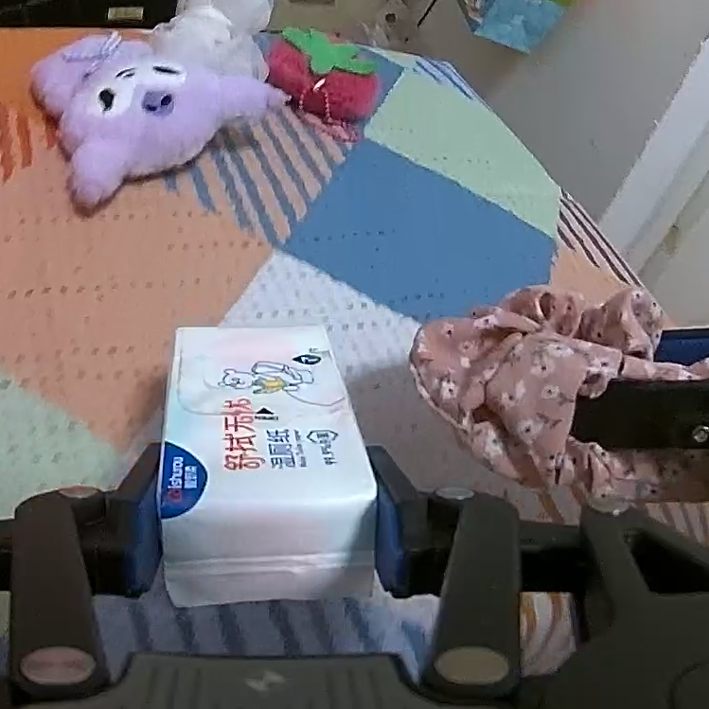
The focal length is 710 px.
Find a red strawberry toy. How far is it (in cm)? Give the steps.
Position in the image: (323, 77)
Opposite edges: (268, 50), (376, 104)
Size in the image = √((376 - 268)² + (104 - 50)²) = 121 px
Real size ≈ 6.7 cm
Distance from the camera = focal length · real size / size in the image = 710 · 6.7 / 121 = 39.3 cm
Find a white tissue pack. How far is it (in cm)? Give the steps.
Position in the image: (264, 446)
Opposite edges: (161, 467), (368, 461)
Size in the image = √((368 - 161)² + (467 - 461)²) = 207 px
Real size ≈ 4.0 cm
Distance from the camera = focal length · real size / size in the image = 710 · 4.0 / 207 = 13.7 cm
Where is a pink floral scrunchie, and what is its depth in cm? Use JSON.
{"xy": [525, 375], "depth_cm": 17.6}
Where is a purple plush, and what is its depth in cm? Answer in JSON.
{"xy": [149, 111], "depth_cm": 29.7}
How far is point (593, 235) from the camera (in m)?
0.385
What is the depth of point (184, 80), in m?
0.307
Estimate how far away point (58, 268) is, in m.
0.268
